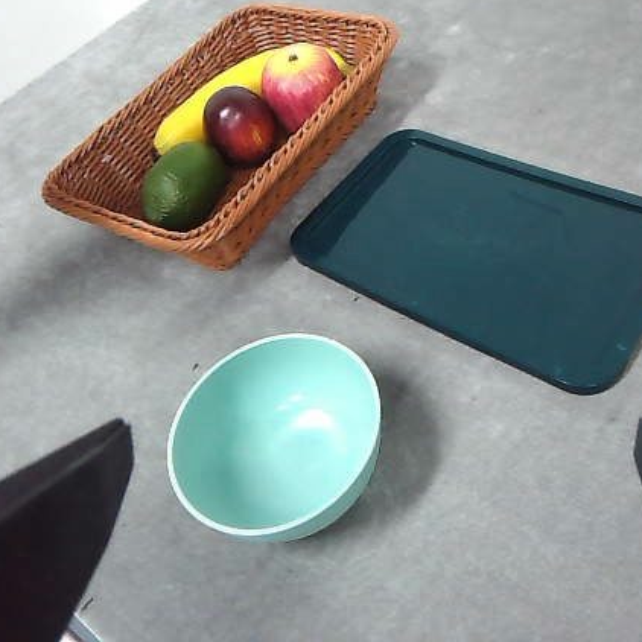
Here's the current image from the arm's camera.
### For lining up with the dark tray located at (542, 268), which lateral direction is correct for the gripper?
right

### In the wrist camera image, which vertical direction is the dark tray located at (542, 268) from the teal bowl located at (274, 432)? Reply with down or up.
up

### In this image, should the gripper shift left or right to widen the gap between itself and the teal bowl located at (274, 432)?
right

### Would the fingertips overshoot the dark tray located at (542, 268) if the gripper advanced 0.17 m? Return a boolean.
False

